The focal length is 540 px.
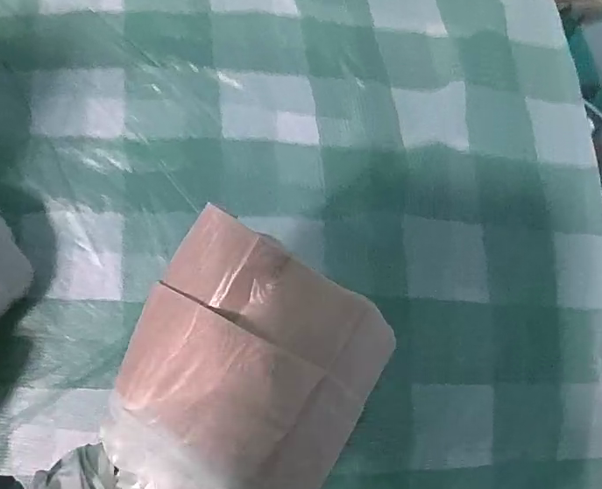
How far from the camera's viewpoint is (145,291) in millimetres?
172

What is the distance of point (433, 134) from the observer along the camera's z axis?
213 mm

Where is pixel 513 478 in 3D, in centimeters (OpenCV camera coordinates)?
(8.9, 8.3, 18.7)

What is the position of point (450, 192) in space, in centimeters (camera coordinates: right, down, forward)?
(6.0, -2.2, 20.8)

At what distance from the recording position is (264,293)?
87 mm

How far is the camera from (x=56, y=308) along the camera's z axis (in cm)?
16.3

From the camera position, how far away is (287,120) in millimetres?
200

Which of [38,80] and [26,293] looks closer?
[26,293]

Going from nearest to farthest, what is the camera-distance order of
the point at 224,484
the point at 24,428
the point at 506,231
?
the point at 224,484, the point at 24,428, the point at 506,231

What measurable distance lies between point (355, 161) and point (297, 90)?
35 millimetres

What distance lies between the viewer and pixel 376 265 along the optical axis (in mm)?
193

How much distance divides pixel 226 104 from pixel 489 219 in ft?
0.36

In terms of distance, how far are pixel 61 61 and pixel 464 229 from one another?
165mm

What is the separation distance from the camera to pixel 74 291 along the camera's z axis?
0.17 m

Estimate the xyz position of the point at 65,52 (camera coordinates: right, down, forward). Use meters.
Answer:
(-0.085, -0.079, 0.188)

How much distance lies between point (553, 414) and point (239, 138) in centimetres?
16.1

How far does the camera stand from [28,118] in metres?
0.18

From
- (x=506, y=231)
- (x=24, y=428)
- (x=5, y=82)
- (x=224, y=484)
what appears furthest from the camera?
(x=506, y=231)

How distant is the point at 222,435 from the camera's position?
0.08 m

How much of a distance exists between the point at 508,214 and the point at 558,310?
0.04m

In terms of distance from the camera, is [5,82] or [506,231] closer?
[5,82]

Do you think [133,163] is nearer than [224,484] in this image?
No

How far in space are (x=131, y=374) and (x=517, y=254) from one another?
170 millimetres
